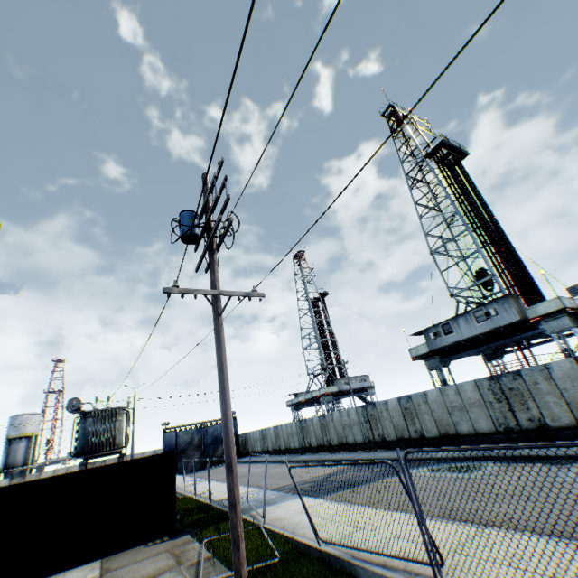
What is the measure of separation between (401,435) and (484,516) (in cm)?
1440

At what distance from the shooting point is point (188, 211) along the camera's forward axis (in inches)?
305

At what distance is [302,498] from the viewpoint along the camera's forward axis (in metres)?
7.96

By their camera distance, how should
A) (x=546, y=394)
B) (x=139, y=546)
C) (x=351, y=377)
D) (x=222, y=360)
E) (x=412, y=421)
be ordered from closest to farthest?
(x=222, y=360) → (x=139, y=546) → (x=546, y=394) → (x=412, y=421) → (x=351, y=377)

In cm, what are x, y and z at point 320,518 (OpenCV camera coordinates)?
(107, 787, 990)

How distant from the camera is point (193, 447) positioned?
4272 cm

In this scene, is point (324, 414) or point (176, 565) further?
point (324, 414)

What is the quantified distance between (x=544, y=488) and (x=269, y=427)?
34472 mm

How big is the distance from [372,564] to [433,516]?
358 centimetres

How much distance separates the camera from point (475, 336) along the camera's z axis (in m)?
20.7

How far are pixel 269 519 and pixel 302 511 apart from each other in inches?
51.1

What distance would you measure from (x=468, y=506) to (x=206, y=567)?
26.0ft

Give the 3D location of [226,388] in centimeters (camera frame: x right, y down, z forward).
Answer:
(-125, 199, 577)

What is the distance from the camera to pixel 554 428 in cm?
1401

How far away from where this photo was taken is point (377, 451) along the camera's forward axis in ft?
73.7

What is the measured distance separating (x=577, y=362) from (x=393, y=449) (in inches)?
513

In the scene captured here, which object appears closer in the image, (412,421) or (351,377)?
(412,421)

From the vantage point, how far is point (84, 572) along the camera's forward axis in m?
9.52

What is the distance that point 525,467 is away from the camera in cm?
1155

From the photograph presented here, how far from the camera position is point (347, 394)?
4828 centimetres

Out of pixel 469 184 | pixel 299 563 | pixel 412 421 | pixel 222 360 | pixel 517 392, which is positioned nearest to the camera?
pixel 222 360

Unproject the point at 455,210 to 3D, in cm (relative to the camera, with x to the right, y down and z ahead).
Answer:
(1525, -715, 2645)
